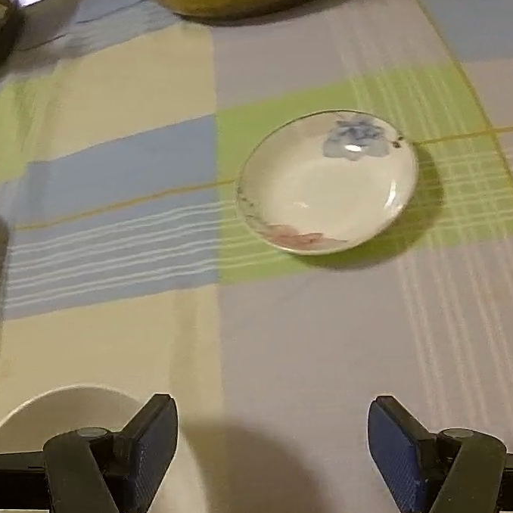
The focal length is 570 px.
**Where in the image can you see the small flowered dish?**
(x=327, y=184)

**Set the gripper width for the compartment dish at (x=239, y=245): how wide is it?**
I'd need a view that shows the compartment dish, and this one doesn't.

